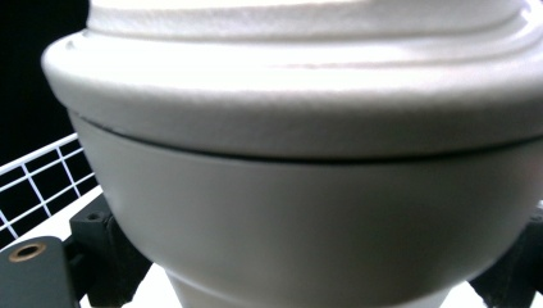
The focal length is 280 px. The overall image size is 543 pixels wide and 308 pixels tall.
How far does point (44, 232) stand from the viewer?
207mm

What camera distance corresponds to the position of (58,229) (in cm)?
21.1
